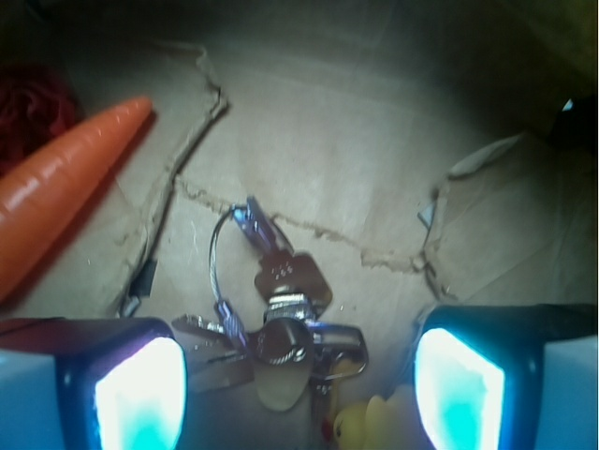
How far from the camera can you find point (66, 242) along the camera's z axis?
4.25 inches

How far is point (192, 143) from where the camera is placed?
0.397 ft

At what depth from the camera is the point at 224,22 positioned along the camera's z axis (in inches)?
4.96

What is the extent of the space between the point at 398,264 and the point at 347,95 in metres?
0.072

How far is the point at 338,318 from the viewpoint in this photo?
0.367ft

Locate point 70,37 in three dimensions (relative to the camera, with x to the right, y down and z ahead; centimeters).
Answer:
(-9.4, -8.4, 12.4)

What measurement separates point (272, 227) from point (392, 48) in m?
0.090

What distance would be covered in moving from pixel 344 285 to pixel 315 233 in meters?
0.022

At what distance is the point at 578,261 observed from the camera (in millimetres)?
109

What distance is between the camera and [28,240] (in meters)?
0.095

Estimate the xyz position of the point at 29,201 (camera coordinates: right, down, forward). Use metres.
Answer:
(-0.082, -0.009, 0.094)

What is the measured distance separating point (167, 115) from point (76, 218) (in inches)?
2.06

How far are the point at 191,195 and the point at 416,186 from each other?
89 mm

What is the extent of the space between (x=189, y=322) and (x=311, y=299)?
0.044 meters

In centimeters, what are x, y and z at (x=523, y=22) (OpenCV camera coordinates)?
(7.6, -6.6, 8.8)

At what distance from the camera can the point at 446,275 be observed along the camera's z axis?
115mm

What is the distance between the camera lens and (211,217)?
4.59 inches

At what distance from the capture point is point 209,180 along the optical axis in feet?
0.393
